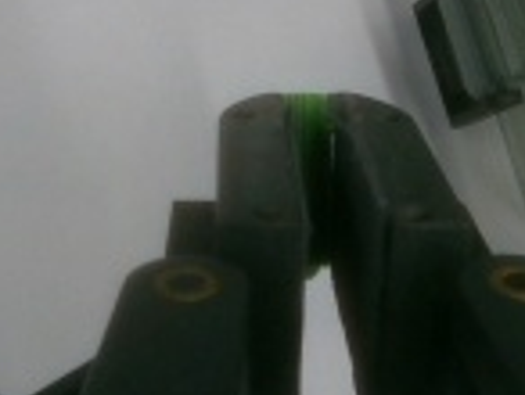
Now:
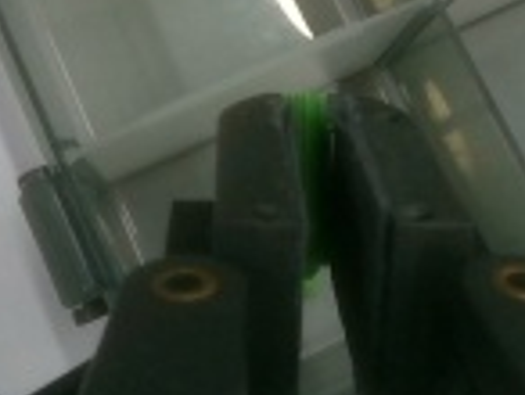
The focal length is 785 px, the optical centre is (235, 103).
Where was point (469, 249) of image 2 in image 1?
on the gripper
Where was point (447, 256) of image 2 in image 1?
on the gripper
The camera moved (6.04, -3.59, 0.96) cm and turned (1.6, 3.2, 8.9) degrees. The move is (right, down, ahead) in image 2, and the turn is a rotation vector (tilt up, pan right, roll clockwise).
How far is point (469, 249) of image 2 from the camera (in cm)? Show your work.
In image 1: it moves with the camera, so can't triangulate
Depth ≈ 6.9 cm
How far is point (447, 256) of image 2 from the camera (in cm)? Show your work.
In image 1: it moves with the camera, so can't triangulate
Depth ≈ 6.9 cm
